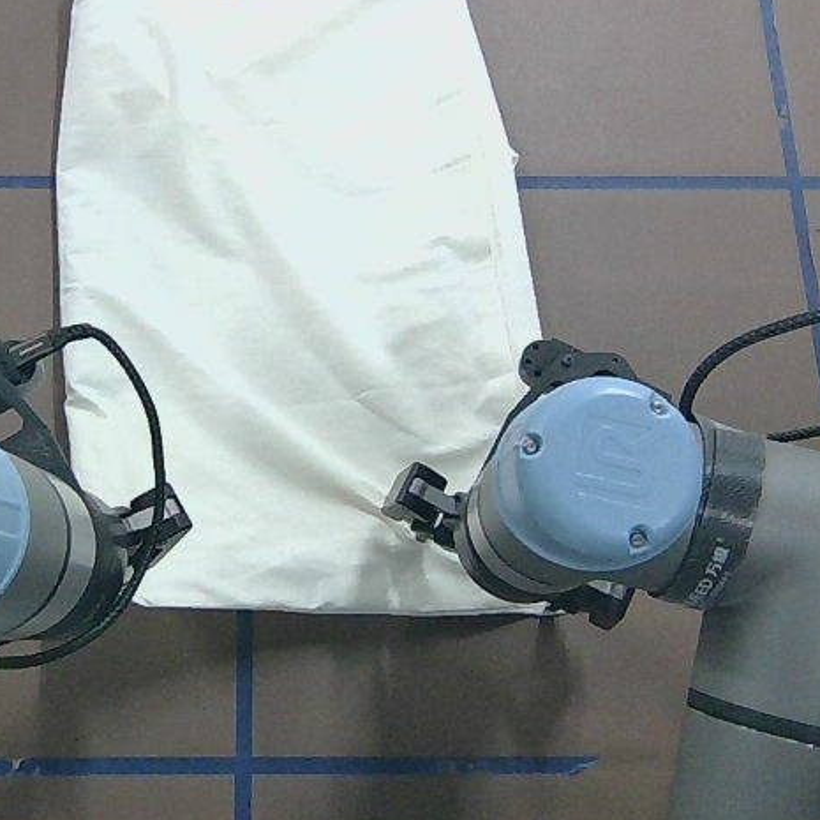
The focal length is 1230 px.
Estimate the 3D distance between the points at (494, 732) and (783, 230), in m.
0.416
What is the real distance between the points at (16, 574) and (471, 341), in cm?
47.2
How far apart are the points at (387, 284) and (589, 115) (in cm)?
21.4
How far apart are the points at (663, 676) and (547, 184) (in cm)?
34.9
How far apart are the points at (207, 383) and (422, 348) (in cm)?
15.2
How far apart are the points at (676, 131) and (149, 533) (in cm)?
52.9
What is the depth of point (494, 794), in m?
0.756
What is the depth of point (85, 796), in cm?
75.1
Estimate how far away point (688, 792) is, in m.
0.509
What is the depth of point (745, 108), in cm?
93.1
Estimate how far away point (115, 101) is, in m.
0.891
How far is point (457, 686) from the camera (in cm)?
77.9
